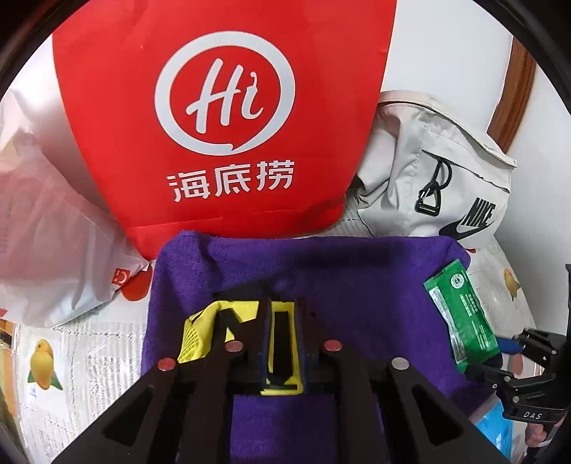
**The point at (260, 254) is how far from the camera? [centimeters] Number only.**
19.0

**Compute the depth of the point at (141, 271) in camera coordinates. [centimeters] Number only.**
20.0

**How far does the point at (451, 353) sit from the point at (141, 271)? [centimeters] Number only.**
35.7

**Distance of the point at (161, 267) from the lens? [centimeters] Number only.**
16.6

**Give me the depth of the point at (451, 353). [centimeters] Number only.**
17.1

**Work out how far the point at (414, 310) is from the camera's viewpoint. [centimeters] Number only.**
20.1

